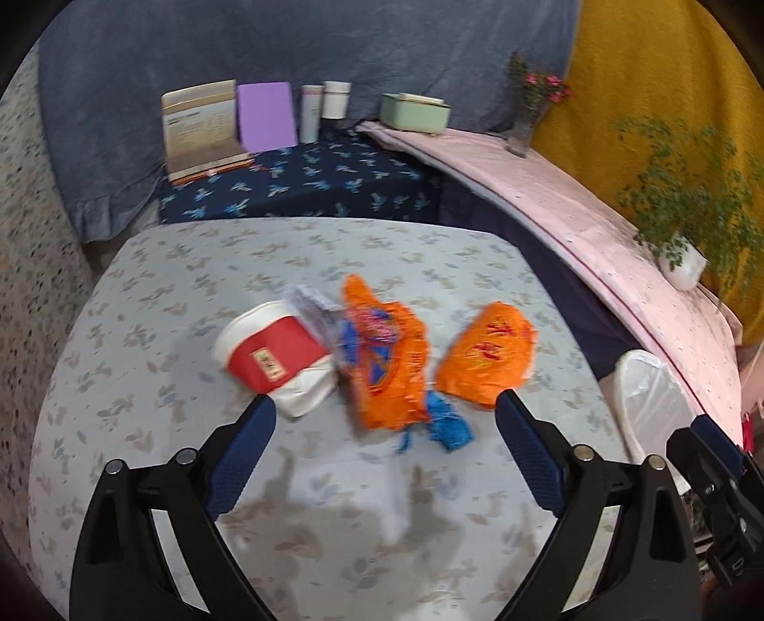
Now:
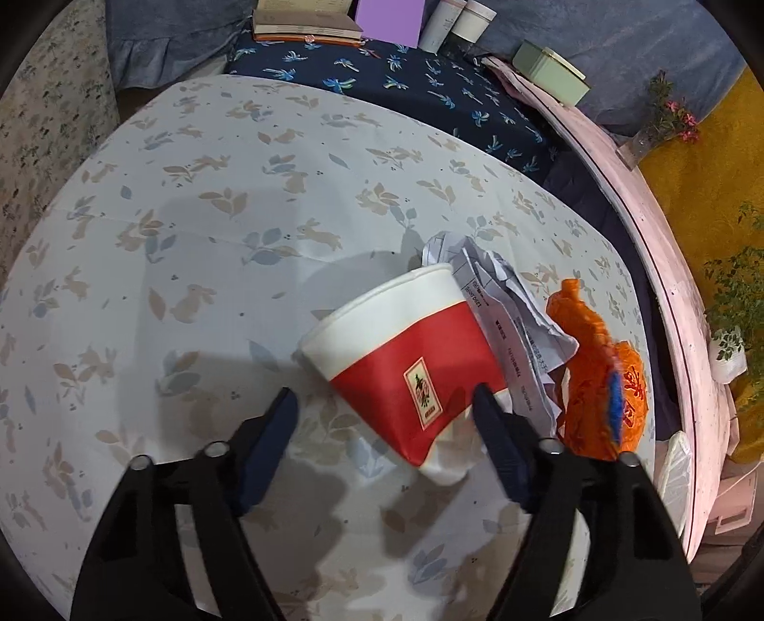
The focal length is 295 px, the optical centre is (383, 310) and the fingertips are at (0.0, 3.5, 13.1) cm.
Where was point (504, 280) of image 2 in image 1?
[309, 297]
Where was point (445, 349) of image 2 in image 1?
[278, 340]
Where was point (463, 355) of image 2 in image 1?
[290, 341]
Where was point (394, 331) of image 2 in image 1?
[247, 337]
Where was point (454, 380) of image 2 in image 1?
[288, 355]
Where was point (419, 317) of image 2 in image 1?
[259, 329]
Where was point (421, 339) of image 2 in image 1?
[263, 338]
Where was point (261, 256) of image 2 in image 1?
[199, 332]
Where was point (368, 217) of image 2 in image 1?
[253, 295]
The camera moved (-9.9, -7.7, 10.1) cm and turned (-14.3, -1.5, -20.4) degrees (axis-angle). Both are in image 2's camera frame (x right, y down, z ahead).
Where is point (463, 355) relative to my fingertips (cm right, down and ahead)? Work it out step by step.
Match in image 1: (290, 341)
Lens distortion: small
Without the rotation = (290, 341) rotated by (14.3, 1.5, 20.4) degrees = (305, 235)
Parallax in x = 305 - 463 = -158 px
Pixels from centre = 305 - 383 = -78 px
Depth = (focal length * move right - pixels from centre * move ahead) / parallax = (295 * (-9.9) - (-78) * 10.1) / (-158) = (-2920.5 - (-787.8)) / (-158) = -2132.7 / (-158) = 13.5 cm
Right of the camera = (x - centre x) * depth / focal length = (463 - 383) * 13.5 / 295 = 3.7 cm
Down from the camera = (y - centre y) * depth / focal length = (355 - 310) * 13.5 / 295 = 2.1 cm
From the fingertips = (right, down, depth) - fingertips = (3.7, 2.1, 13.5) - (0.0, 3.5, 13.1) = (3.7, -1.4, 0.4) cm
Between the fingers? maybe
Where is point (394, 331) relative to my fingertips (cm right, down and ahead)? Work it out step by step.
Match in image 1: (247, 337)
Lens distortion: too large to triangulate
Depth by eye ~ 11.1 cm
Right of the camera = (x - centre x) * depth / focal length = (394 - 383) * 11.1 / 295 = 0.4 cm
Down from the camera = (y - centre y) * depth / focal length = (331 - 310) * 11.1 / 295 = 0.8 cm
From the fingertips = (right, down, depth) - fingertips = (0.4, 0.8, 11.1) - (0.0, 3.5, 13.1) = (0.4, -2.7, -2.0) cm
Between the fingers? no
